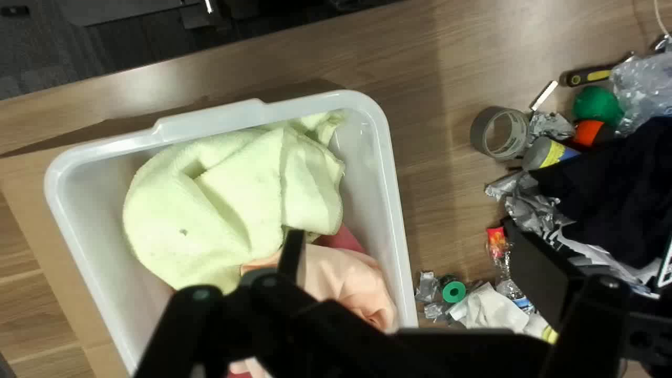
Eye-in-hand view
The distance from the camera to the light green garment at [231, 205] is 13.3 inches.
The z-distance from the camera to pixel [199, 175] is 13.1 inches.
Pixel [464, 21] is more remote from the camera than pixel [251, 214] by 11.3 inches.
Between pixel [180, 200] and pixel [449, 217], the nearer to the camera turns out to be pixel [180, 200].
When pixel [38, 119] and pixel [73, 42] are compared by camera distance, the farther is pixel [73, 42].
